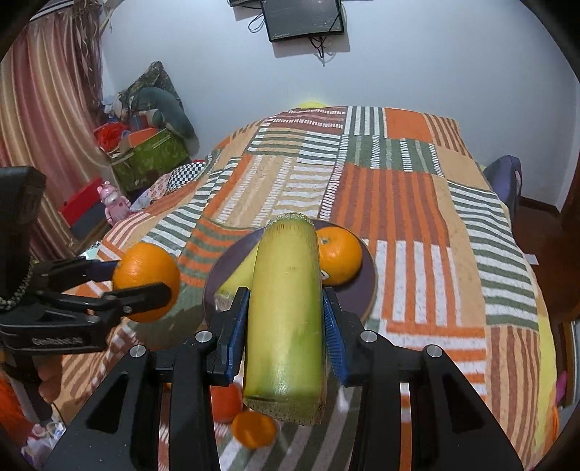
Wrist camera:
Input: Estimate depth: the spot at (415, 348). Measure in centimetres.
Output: about 15.9 cm
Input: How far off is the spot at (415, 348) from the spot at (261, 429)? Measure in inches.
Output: about 5.8 in
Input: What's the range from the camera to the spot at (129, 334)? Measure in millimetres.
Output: about 222 mm
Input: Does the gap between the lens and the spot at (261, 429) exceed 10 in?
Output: no
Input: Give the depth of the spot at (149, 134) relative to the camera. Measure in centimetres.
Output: about 117.9 cm
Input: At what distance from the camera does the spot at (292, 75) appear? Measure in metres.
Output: about 0.998 m
